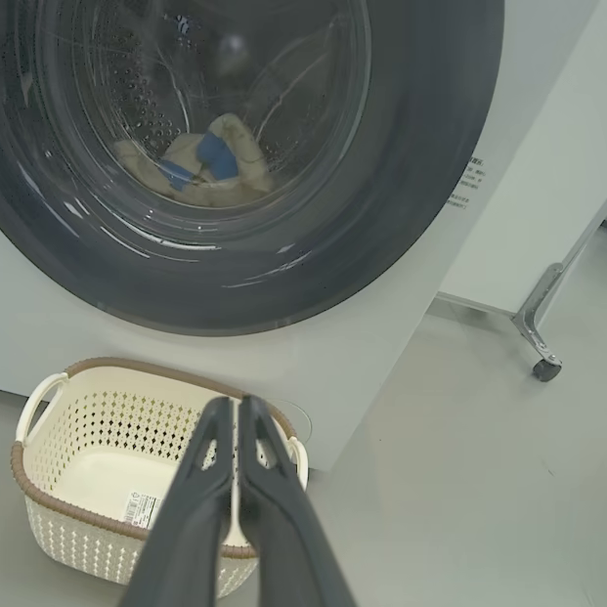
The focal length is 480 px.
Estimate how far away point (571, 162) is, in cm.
101.3
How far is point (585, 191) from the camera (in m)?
1.046
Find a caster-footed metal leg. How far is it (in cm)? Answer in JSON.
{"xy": [545, 369], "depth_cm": 111.9}
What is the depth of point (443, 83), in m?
0.362
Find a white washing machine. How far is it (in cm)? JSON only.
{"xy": [185, 162], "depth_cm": 57.1}
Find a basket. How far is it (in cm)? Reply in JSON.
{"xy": [94, 457], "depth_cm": 61.6}
